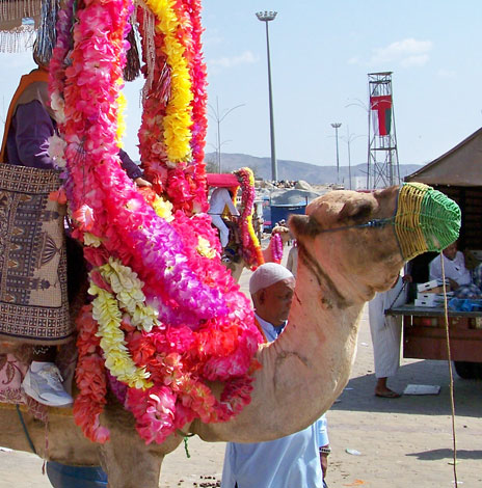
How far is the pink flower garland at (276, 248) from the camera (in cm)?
1072.7
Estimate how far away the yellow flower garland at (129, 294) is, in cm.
369.7
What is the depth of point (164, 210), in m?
4.184
